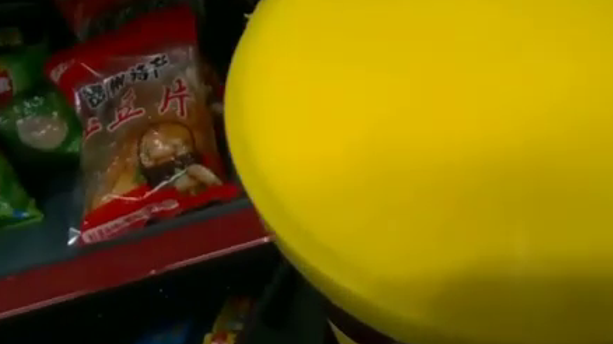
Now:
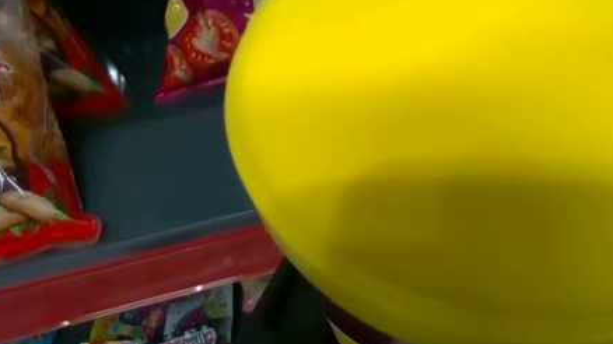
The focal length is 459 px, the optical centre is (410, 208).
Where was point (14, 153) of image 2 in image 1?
[194, 144]
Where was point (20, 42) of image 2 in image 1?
[196, 85]
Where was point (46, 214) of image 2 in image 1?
[211, 180]
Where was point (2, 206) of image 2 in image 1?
[186, 174]
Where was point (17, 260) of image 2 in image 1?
[192, 210]
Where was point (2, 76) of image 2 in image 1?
[188, 102]
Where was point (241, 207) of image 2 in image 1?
hidden
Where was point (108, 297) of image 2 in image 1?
[244, 233]
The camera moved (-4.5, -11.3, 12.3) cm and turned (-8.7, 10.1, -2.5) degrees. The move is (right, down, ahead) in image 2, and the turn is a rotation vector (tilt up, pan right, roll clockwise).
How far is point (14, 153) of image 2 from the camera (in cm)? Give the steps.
Match in image 1: (194, 144)
Lens distortion: small
Without the rotation = (194, 144) rotated by (8.7, -10.1, 2.5) degrees = (79, 46)
Shift in y = 46 - 153 = -107 px
Pixels from centre = 46 - 208 = -162 px
Depth = (focal length * move down - pixels from centre * move ahead) / shift = (459 * (-11.3) - (-162) * 12.3) / (-107) = (-5186.7 - (-1992.6)) / (-107) = -3194.1 / (-107) = 29.9 cm
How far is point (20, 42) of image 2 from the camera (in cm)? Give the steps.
Match in image 1: (196, 85)
Lens distortion: small
Without the rotation = (196, 85) rotated by (8.7, -10.1, 2.5) degrees = (78, -26)
Shift in y = -26 - 42 = -68 px
Pixels from centre = -26 - 208 = -234 px
Depth = (focal length * move down - pixels from centre * move ahead) / shift = (459 * (-11.3) - (-234) * 12.3) / (-68) = (-5186.7 - (-2878.2)) / (-68) = -2308.5 / (-68) = 33.9 cm
